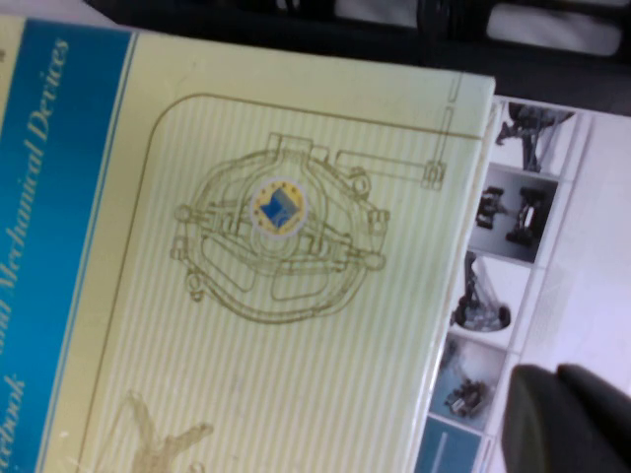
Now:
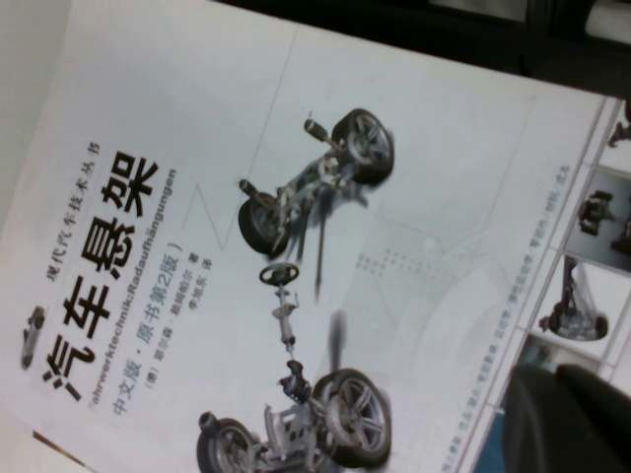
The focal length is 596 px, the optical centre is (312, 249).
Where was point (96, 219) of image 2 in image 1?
out of view
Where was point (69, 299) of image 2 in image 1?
out of view
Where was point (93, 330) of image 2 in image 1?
out of view
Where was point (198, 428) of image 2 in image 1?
out of view
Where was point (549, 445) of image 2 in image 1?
on the gripper
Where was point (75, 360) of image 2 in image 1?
out of view
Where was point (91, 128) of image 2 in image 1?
out of view
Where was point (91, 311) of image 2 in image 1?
out of view
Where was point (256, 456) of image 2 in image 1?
out of view
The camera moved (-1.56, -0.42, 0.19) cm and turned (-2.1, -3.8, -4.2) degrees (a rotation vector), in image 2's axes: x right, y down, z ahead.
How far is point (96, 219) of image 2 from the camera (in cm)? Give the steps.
Same point in image 1: out of view, so can't triangulate
Estimated depth ≈ 24.2 cm
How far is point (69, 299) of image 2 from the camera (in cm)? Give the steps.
Same point in image 1: out of view, so can't triangulate
Estimated depth ≈ 24.5 cm
